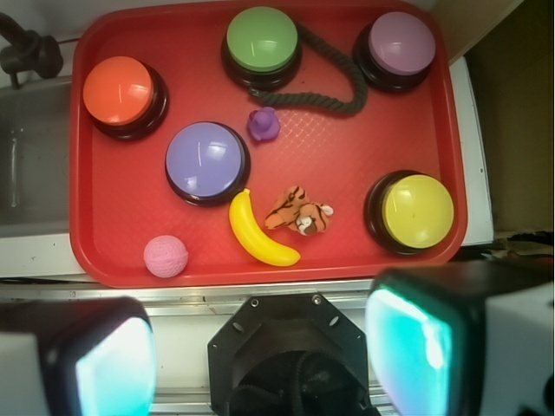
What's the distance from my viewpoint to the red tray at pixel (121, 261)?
28.9 centimetres
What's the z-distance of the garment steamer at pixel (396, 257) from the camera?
I can't answer that: there isn't a garment steamer in the photo.
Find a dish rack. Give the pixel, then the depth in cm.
I can't tell, because I don't see any dish rack.
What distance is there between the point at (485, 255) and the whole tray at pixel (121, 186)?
40.4 centimetres
